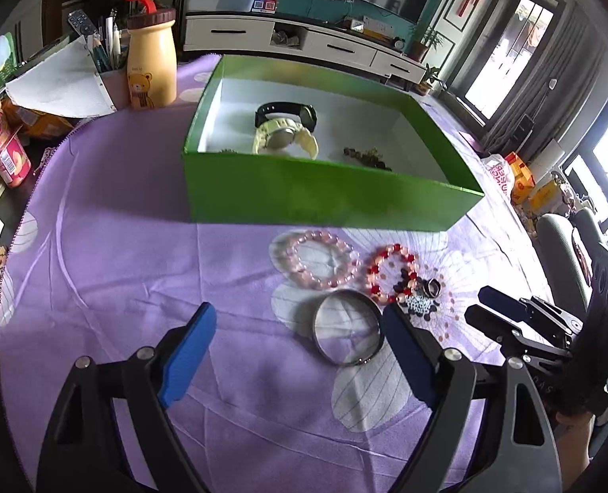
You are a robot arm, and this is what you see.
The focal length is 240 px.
Input: Give a pixel on a cream watch, and its distance along the optical axis in cm.
Output: (285, 140), 23.4 cm
Input: What's the spatial distance between pixel (211, 225) and the green box seen at (318, 194)?
Output: 8.9 cm
Input: Point to a yellow bear bottle, then give the depth in cm.
Output: (152, 63), 18.7 cm
